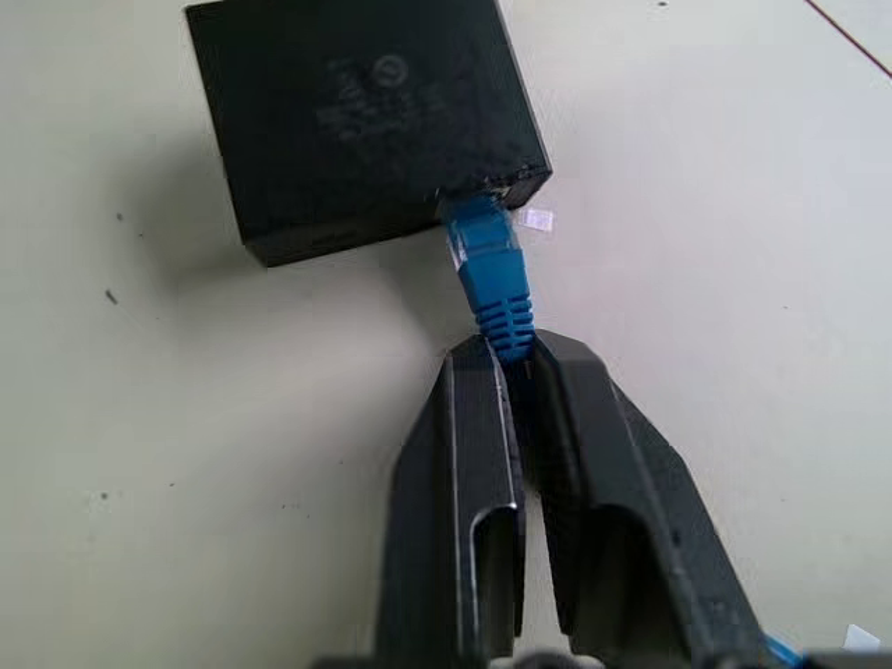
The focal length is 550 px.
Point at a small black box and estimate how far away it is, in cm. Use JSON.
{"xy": [364, 120], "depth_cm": 8.7}
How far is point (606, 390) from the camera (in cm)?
7.3
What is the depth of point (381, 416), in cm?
10.0
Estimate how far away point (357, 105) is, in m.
0.09
